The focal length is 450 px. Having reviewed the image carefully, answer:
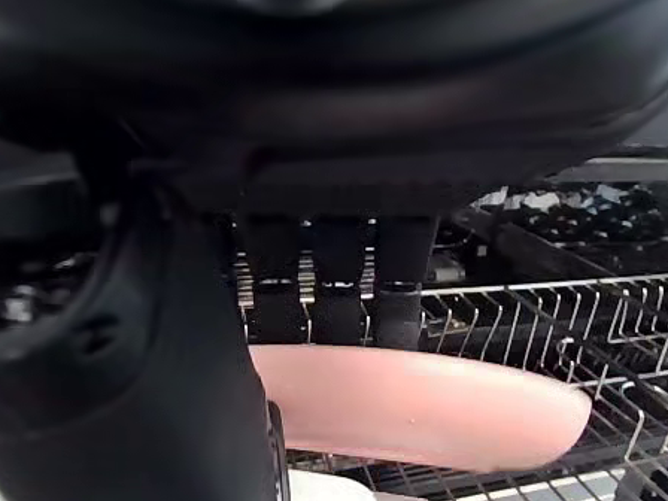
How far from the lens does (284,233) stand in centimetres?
11.7

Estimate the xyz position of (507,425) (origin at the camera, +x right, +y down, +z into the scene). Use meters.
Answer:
(0.048, 0.049, 0.123)

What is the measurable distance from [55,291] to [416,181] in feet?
0.169

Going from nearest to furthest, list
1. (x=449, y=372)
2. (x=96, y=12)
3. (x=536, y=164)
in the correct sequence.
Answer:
1. (x=96, y=12)
2. (x=536, y=164)
3. (x=449, y=372)

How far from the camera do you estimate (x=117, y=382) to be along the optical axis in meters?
0.054

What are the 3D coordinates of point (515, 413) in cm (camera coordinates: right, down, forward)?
(5.0, 4.5, 12.2)

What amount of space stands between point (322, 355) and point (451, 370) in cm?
3.4

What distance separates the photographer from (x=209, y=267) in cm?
6.9

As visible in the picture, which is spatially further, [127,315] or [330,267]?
[330,267]

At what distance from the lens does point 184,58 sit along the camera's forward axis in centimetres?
4.7

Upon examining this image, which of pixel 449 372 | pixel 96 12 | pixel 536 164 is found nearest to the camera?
pixel 96 12

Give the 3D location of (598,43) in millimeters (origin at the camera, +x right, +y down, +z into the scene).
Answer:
(28, -22, 49)

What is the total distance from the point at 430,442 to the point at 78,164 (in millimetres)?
110

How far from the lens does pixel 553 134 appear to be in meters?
0.059

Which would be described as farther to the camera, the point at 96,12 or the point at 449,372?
the point at 449,372

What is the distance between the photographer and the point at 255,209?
7.7 cm

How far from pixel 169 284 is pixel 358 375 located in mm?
69

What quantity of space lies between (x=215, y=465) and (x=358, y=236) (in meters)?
0.067

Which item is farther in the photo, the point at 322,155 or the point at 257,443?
the point at 257,443

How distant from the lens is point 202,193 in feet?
0.208

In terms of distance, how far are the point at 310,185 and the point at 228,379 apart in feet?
0.112

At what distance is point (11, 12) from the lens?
0.043 metres

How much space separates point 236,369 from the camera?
7.5 centimetres
